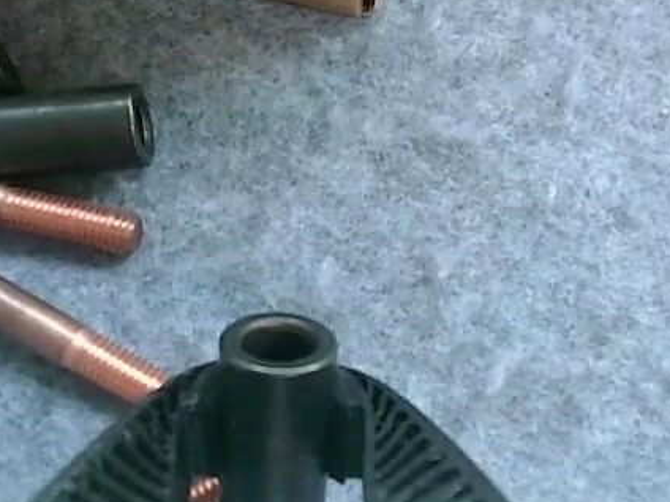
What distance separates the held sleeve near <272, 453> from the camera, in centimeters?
11.3 cm
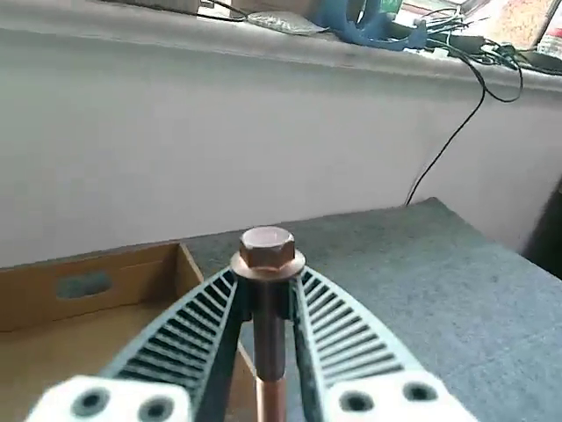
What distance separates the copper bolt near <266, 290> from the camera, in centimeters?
12.1 cm
